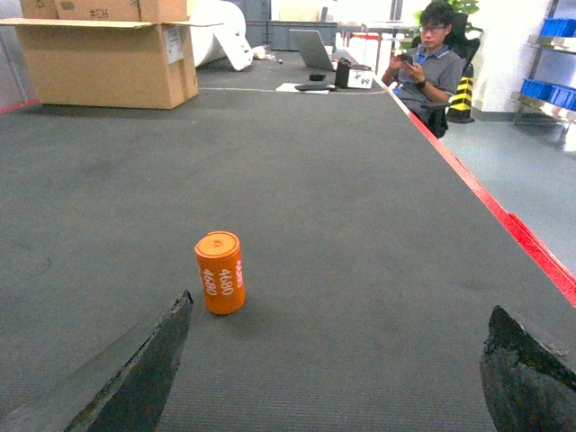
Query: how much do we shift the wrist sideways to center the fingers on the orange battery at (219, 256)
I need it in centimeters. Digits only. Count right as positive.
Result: -8.7
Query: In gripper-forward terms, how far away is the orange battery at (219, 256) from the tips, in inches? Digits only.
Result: 8.5
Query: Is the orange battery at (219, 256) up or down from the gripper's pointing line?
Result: down
